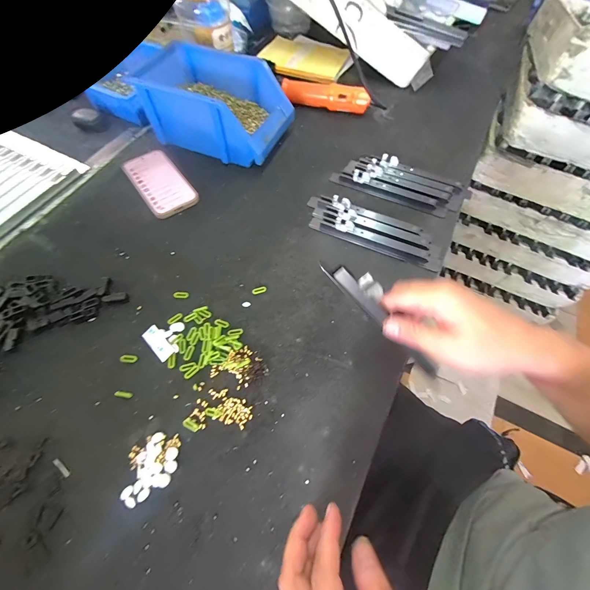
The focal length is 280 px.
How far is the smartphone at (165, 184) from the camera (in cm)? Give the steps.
Edge pixels: (141, 155), (181, 212)
Real span across the view ≈ 12.4 cm
Span in pixels = √((181 - 141)² + (212 - 155)²) = 70 px
Depth = focal length × real span / span in pixels = 280 × 12.4 / 70 = 49.6 cm
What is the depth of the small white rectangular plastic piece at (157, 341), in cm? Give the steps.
Edge pixels: (149, 326), (173, 355)
Real span across the view ≈ 4.8 cm
Span in pixels = √((173 - 149)² + (355 - 326)²) = 38 px
Depth = focal length × real span / span in pixels = 280 × 4.8 / 38 = 35.4 cm
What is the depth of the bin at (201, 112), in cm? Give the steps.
Edge pixels: (132, 76), (290, 124)
Real span across the view ≈ 30.6 cm
Span in pixels = √((290 - 132)² + (124 - 76)²) = 165 px
Depth = focal length × real span / span in pixels = 280 × 30.6 / 165 = 51.9 cm
